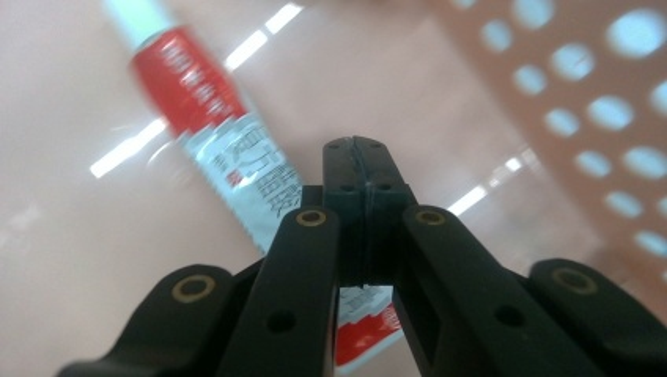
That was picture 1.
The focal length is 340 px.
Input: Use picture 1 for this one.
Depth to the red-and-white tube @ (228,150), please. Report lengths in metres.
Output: 0.099 meters
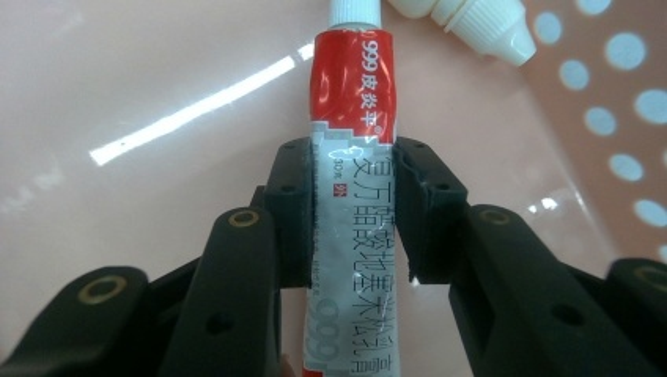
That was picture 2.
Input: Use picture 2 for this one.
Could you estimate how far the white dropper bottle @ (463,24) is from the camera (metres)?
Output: 0.098 meters
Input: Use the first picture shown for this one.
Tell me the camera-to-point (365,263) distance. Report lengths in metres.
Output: 0.077 meters
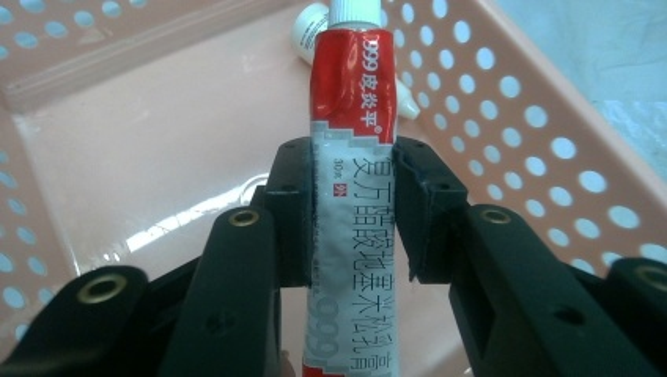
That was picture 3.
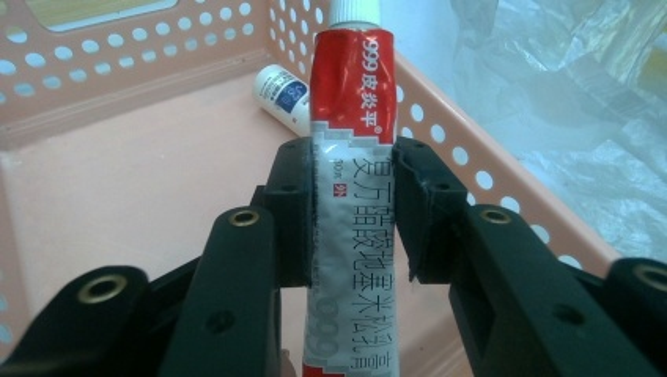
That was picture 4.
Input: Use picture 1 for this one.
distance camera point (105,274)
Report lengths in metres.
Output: 0.115 meters
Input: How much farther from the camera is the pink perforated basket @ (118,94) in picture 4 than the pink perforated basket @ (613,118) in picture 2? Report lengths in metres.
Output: 0.149 meters
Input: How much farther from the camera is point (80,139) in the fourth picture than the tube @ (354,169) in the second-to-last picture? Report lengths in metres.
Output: 0.121 meters
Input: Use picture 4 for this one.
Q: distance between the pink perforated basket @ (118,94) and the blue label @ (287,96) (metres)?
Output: 0.125 meters
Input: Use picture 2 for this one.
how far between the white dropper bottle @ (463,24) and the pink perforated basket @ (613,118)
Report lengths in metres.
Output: 0.048 meters
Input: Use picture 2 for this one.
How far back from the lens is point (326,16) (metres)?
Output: 0.113 meters
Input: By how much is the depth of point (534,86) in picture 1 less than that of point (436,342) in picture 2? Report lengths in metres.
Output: 0.021 meters
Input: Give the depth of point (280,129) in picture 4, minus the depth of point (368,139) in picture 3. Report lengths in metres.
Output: 0.145 meters
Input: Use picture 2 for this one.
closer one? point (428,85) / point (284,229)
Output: point (284,229)
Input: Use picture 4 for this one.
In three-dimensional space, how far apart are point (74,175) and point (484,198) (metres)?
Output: 0.229 meters
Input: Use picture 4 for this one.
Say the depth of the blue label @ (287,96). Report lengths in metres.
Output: 0.217 meters
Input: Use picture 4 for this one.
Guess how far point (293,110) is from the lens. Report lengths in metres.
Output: 0.215 meters
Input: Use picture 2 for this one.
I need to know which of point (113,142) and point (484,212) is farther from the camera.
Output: point (113,142)
